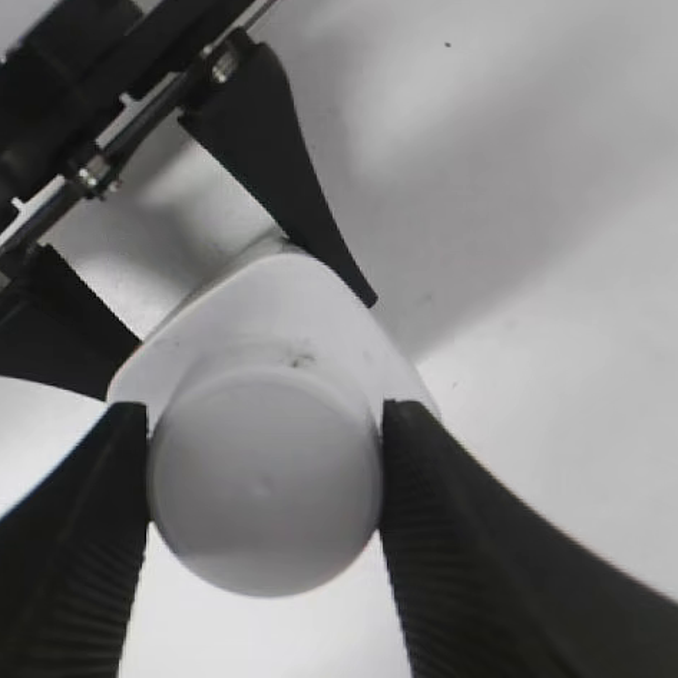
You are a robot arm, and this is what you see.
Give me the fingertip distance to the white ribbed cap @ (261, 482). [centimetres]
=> 1.4 centimetres
